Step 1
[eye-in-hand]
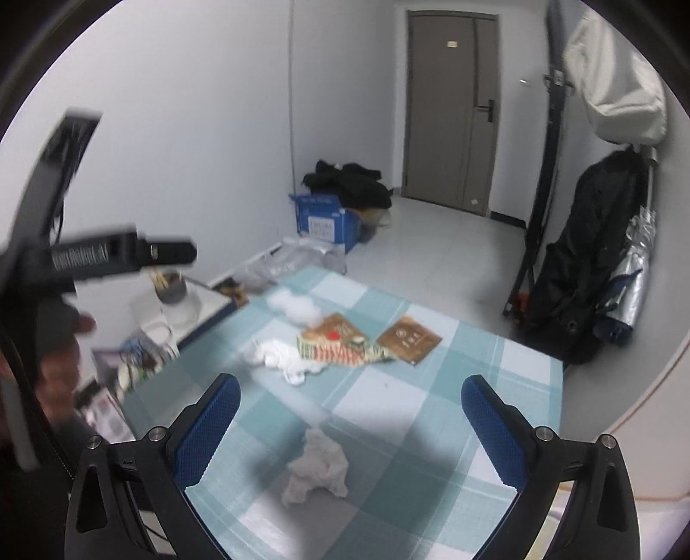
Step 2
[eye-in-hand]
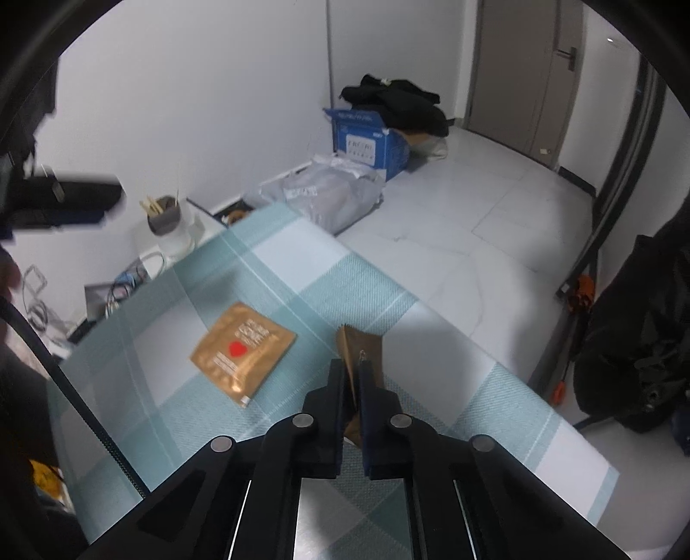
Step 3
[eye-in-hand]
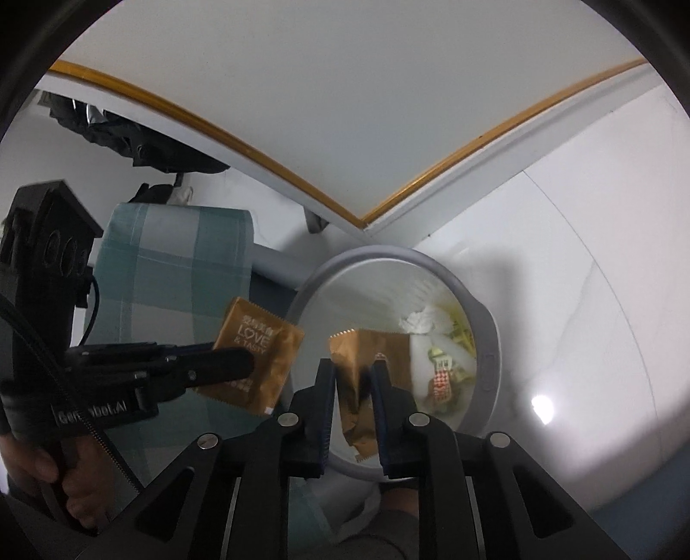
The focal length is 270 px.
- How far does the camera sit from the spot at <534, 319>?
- Approx. 31.7 centimeters
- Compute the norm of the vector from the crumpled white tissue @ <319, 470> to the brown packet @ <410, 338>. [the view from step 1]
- Approx. 19.0 centimeters
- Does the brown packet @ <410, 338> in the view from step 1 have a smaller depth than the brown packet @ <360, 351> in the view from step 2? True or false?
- False
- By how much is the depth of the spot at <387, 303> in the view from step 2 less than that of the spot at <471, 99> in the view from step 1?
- 141.9 centimeters
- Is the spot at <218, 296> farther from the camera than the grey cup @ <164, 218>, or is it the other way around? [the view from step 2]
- The grey cup @ <164, 218>
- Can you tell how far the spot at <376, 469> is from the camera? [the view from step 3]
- Approx. 19.7 centimeters
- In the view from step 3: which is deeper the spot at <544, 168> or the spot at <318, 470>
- The spot at <544, 168>
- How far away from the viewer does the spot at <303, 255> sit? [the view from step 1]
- Approx. 113.7 centimeters
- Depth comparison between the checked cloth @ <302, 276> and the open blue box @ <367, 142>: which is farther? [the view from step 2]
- The open blue box
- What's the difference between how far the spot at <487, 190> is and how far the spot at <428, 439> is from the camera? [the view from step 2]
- Approx. 105.5 centimeters
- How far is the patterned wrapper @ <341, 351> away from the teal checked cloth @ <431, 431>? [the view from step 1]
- Approx. 13.7 centimeters
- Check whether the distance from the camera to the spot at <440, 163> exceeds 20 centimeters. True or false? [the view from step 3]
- True
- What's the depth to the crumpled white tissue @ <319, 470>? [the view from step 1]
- Approx. 19.8 centimeters
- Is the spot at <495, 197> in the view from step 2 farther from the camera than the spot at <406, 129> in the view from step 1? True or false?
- False
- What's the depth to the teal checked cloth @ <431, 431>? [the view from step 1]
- Approx. 22.8 centimeters
